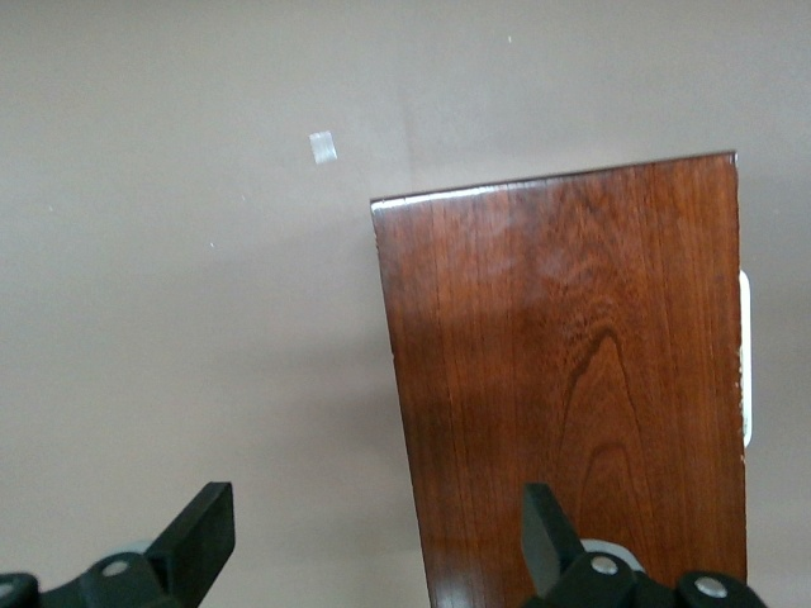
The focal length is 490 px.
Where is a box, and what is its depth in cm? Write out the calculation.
Location: (572, 379)
Edges: (401, 410), (739, 365)
Size in pixels = sqrt((739 - 401)**2 + (410 - 365)**2) = 341 px
True size ~ 25.2 cm
Depth = focal length * true size / size in pixels = 490 * 25.2 / 341 = 36.2 cm
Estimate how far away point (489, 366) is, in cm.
35.8
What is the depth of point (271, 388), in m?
0.580
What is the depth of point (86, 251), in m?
0.552
